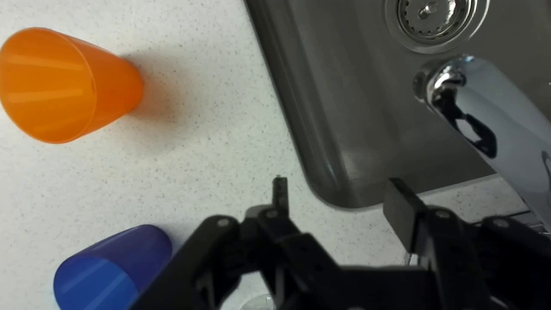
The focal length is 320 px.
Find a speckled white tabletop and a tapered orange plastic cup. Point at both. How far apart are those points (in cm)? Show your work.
Speckled white tabletop: pixel (215, 142), depth ~ 29.6 cm
Tapered orange plastic cup: pixel (82, 86), depth ~ 28.9 cm
Gap across the image ~ 13.1 cm
Depth gap = 29.6 - 28.9 = 0.7 cm
Straight-line distance = sqrt(gap across the image**2 + depth gap**2) = sqrt(13.1**2 + 0.7**2) = 13.1 cm
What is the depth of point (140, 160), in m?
0.312
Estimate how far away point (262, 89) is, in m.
0.277
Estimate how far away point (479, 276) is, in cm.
8.4
